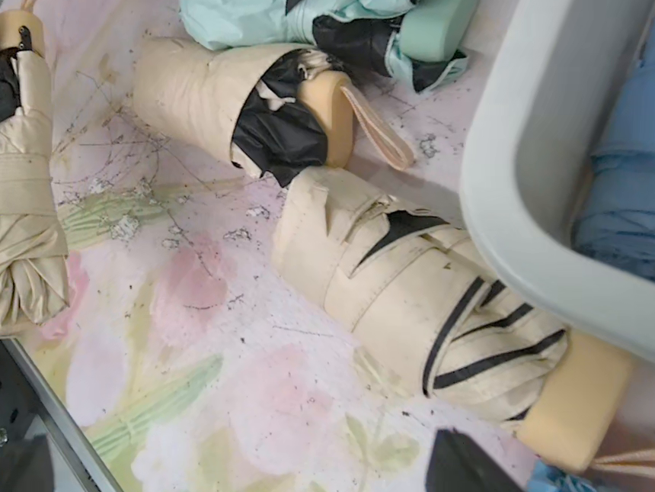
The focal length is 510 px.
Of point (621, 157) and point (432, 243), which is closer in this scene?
point (621, 157)

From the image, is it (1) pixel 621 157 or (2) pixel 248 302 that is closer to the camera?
(1) pixel 621 157

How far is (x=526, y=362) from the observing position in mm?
224

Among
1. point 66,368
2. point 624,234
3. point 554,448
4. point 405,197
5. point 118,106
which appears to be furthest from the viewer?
point 118,106

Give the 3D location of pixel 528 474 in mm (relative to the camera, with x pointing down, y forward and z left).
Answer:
(88, 253, -82)

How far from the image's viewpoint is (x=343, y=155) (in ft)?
0.967

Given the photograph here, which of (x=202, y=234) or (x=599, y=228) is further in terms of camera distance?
(x=202, y=234)

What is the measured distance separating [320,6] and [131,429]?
27.6 centimetres

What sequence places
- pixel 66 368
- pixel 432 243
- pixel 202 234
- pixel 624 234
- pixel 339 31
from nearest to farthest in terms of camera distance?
pixel 624 234 → pixel 432 243 → pixel 339 31 → pixel 202 234 → pixel 66 368

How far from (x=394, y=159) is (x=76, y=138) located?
29.0cm

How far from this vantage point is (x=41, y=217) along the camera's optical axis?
241 millimetres

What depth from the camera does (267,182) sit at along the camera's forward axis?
32.8 centimetres

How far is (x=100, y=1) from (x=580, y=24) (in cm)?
44.0

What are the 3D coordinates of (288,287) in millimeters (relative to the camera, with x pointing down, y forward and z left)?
(22, 310, 25)

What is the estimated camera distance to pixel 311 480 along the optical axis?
0.944 ft

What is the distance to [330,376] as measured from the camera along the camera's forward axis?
292mm

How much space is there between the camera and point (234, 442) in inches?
12.12

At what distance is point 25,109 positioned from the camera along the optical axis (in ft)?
0.801

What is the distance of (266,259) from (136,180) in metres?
0.135

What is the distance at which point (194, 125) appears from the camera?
0.292 m

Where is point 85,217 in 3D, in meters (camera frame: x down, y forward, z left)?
(-0.021, 0.391, 0.197)

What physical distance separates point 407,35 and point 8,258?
225 mm

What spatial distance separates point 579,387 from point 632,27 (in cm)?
12.6
